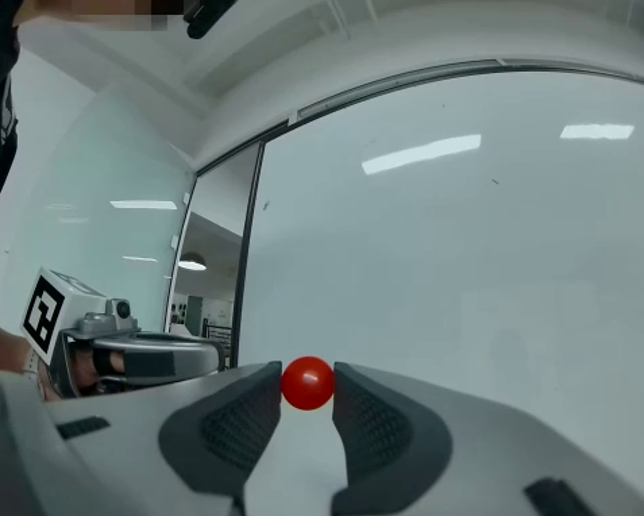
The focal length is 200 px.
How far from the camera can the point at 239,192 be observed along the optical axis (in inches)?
82.00

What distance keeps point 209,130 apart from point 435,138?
1.99 m

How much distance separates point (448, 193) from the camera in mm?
248

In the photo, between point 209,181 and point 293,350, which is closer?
point 293,350

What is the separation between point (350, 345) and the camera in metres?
0.25

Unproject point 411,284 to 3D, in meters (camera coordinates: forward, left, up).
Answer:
(0.239, -0.110, -0.032)

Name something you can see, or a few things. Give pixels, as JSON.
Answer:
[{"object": "red magnet", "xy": [308, 382]}]

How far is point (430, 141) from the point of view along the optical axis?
0.916 feet

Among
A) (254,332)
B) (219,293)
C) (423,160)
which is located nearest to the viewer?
(423,160)

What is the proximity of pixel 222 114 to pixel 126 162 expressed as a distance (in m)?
1.07

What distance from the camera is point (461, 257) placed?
222 millimetres

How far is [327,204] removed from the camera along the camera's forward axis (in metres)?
0.33

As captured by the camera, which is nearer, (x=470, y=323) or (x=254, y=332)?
(x=470, y=323)

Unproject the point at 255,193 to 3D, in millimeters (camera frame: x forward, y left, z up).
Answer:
(423, 144, 143)

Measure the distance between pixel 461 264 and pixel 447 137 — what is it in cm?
20.3

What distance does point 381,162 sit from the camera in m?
0.31

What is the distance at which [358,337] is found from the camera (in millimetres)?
247

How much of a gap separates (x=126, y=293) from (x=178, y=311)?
3.27 metres
